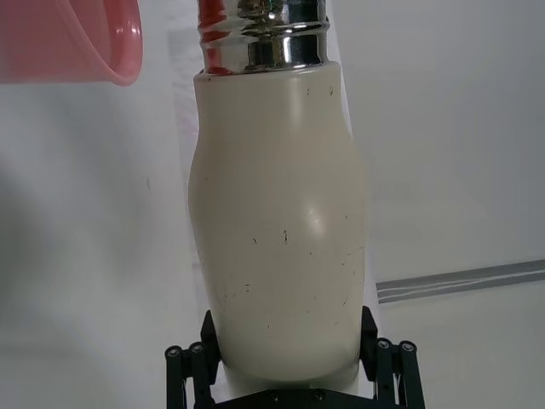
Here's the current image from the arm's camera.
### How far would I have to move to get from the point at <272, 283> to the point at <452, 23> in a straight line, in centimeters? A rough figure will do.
Approx. 83 cm.

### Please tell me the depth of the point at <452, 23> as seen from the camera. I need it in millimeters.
Approx. 720 mm.

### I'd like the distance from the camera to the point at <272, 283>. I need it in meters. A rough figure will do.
Approx. 0.12 m.

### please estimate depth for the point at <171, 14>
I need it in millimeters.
Approx. 604 mm.

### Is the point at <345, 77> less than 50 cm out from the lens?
No.

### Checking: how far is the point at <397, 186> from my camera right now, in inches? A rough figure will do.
Approx. 30 in.

